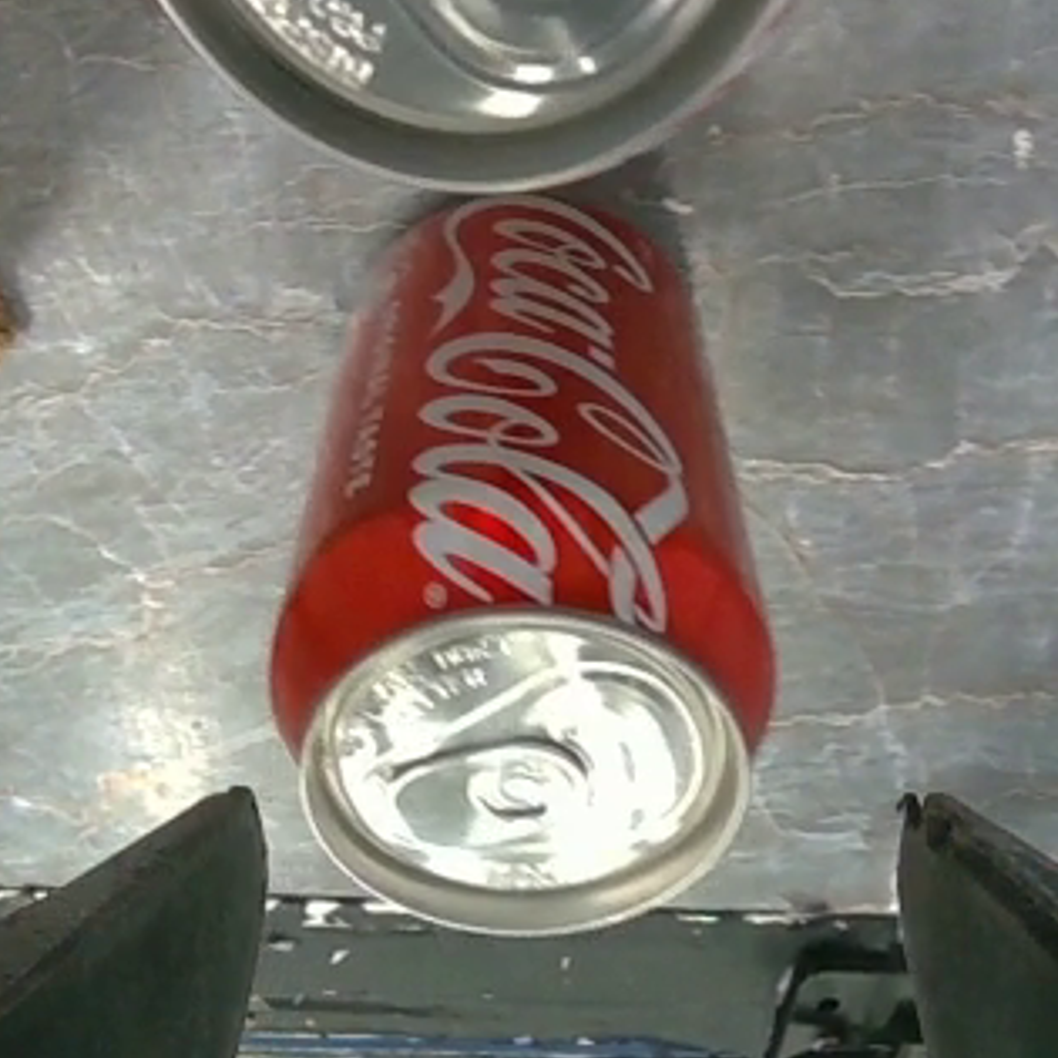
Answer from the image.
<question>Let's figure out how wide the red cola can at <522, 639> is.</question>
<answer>approx. 5.9 centimetres</answer>
